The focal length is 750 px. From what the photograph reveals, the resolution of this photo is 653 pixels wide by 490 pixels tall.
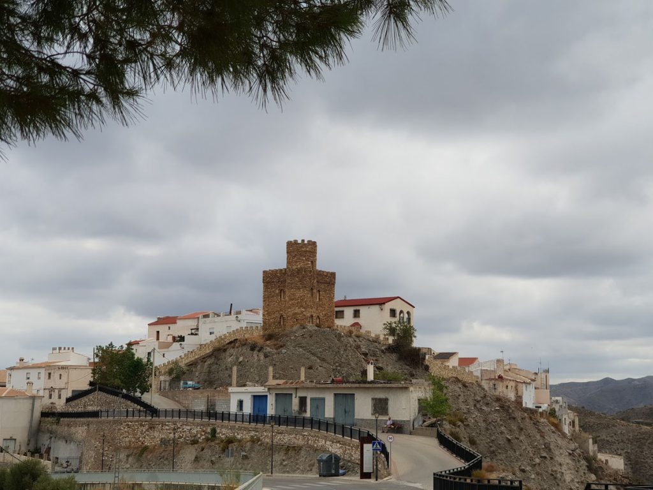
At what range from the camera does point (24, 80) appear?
831cm

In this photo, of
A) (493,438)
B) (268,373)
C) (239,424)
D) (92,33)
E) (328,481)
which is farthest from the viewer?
(268,373)

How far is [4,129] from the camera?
8.05 metres

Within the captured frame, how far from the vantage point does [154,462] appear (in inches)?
1850

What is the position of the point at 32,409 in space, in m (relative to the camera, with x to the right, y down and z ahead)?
(-22.98, 12.87, 58.56)

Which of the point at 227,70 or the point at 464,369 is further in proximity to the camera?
the point at 464,369

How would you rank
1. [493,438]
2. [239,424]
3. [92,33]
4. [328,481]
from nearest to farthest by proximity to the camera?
[92,33]
[328,481]
[239,424]
[493,438]

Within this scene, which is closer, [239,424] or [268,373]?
[239,424]

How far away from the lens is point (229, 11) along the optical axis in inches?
320

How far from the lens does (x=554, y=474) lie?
57.0 meters

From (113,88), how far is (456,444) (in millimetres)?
28862

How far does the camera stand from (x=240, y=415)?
157ft

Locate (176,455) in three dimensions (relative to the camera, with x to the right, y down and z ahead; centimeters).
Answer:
(-924, 1297, 4616)

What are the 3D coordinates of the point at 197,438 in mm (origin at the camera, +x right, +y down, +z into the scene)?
(-7932, 11889, 46062)

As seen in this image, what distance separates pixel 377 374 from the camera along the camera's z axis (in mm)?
65125

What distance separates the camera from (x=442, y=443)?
37.3 m

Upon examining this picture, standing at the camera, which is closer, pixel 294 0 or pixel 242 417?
pixel 294 0

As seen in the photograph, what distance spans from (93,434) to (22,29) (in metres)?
48.8

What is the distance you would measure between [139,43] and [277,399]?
4195 cm

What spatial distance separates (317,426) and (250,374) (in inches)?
1268

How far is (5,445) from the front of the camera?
55.8 meters

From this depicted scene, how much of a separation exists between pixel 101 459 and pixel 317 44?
47274 millimetres

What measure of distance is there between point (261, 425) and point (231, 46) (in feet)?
120
